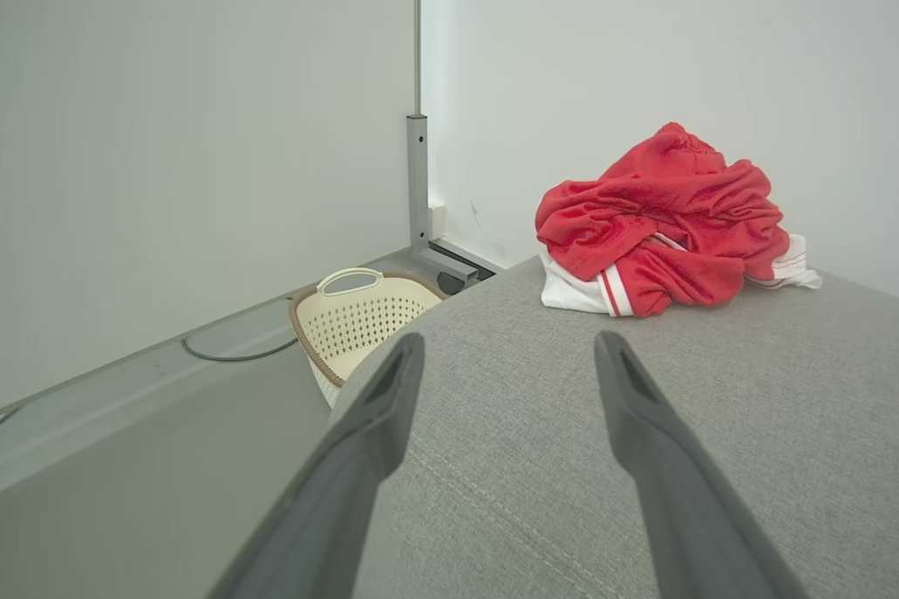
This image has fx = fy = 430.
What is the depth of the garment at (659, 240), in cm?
36.9
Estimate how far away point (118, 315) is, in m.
0.598
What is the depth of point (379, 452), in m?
0.081
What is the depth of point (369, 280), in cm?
80.9
